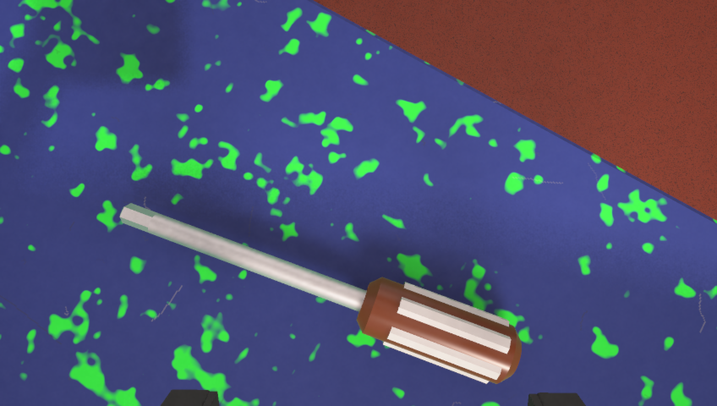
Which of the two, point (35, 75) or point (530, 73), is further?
point (530, 73)

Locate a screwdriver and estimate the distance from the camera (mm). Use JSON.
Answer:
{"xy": [379, 307], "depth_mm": 132}

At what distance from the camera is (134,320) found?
0.151 meters

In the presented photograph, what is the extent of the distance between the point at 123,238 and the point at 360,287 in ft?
0.265

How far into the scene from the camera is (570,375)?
0.147 metres

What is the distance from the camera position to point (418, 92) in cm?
16.0

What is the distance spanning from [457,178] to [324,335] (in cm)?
6.8

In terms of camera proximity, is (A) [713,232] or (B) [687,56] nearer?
(A) [713,232]

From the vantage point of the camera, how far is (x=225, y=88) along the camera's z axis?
0.161 meters

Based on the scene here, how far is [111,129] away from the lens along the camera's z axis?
160 millimetres

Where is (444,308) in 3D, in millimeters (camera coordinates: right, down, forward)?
(25, 31, 135)

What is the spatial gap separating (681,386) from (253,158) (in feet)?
0.513

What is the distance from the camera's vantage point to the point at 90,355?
0.149m

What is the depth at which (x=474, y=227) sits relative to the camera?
0.154m

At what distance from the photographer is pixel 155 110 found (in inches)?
6.31

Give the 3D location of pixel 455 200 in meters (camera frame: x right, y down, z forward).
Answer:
(0.032, -0.001, 0.155)

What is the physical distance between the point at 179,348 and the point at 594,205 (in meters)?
0.144
